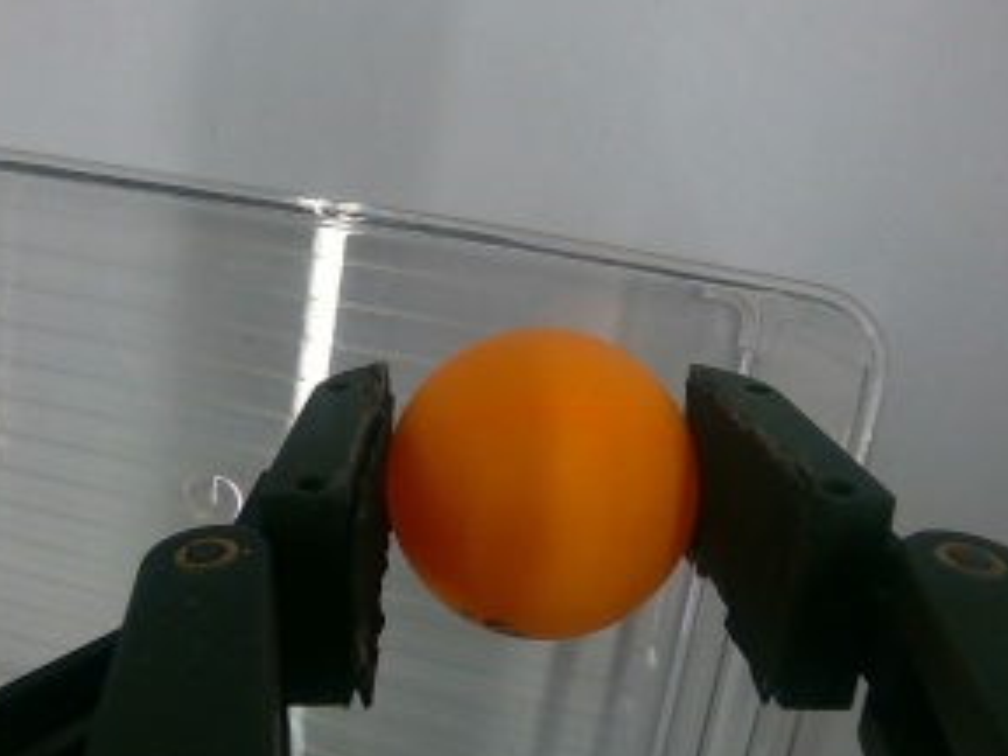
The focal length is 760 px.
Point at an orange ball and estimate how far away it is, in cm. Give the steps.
Location: (540, 474)
Edges: (390, 483), (694, 483)
Apparent size = 694 - 390 = 304 px
Real size ≈ 3.3 cm
Distance = focal length · real size / apparent size = 760 · 3.3 / 304 = 8.2 cm
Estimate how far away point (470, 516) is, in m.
0.08
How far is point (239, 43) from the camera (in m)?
0.19
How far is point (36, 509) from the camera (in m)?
0.22
